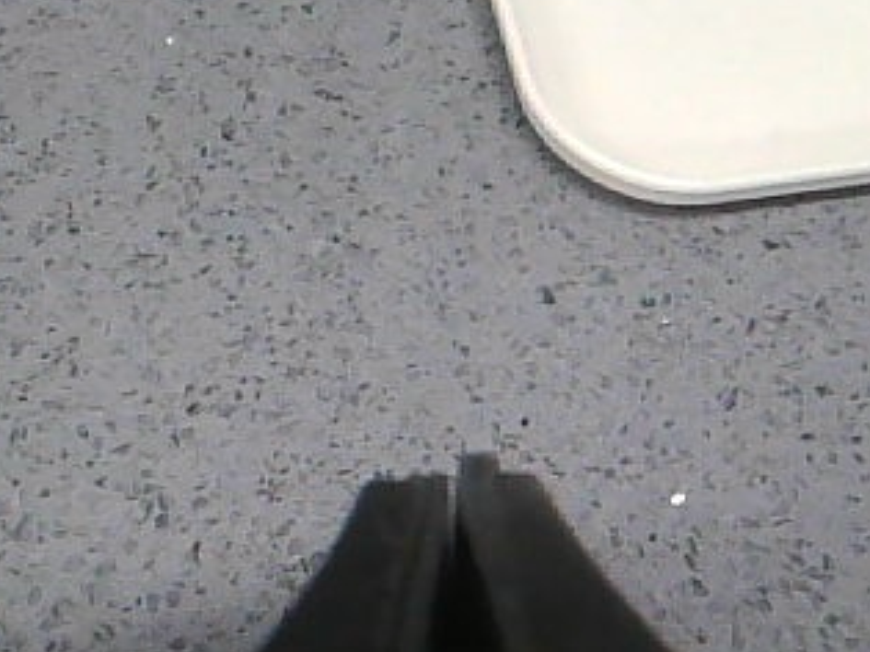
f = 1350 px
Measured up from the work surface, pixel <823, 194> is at 0 mm.
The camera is 233 mm above the work surface.
